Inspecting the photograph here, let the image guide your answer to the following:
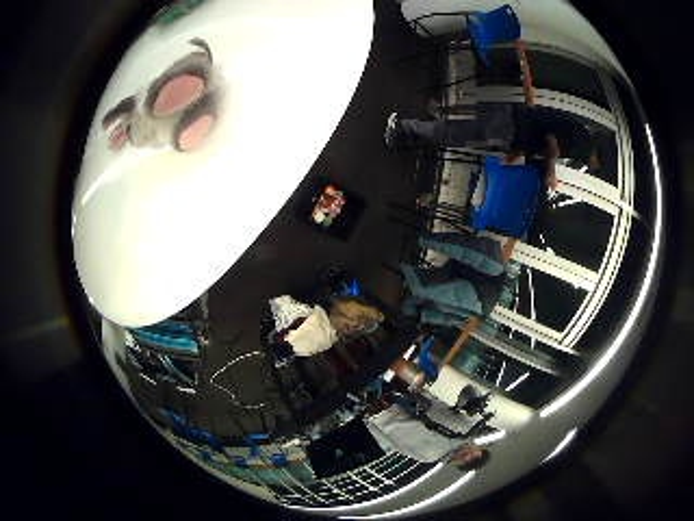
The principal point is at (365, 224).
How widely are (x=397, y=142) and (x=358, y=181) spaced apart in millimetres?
530

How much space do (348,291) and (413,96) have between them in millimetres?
1850

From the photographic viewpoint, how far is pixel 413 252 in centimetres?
202.3

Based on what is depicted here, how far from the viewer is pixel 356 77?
0.719 feet

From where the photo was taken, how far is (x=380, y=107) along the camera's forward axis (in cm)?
113.6

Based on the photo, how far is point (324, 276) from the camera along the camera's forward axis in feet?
3.94

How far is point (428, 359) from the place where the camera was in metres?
1.48

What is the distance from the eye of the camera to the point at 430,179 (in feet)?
6.05

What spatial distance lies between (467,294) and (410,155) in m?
1.31

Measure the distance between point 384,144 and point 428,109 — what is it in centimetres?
86.0

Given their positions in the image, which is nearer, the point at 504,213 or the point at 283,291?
the point at 504,213

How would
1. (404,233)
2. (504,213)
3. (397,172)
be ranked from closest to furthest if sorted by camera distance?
(504,213) → (397,172) → (404,233)

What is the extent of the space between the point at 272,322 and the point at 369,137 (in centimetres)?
155.4

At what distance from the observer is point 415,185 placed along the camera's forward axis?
5.502ft

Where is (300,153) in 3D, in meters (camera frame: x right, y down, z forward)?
(-0.097, -0.099, 0.211)

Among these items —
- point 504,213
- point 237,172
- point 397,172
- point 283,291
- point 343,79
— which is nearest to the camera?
point 237,172

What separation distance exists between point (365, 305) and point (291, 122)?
99.3 cm

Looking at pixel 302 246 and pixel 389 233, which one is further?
pixel 389 233

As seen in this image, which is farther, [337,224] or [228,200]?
[337,224]

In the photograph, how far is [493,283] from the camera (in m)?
0.81

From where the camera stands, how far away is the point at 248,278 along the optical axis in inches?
32.11

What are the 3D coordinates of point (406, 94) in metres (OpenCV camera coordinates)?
(0.379, -1.226, 1.272)

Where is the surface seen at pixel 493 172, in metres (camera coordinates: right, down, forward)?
(0.779, -0.303, 0.807)
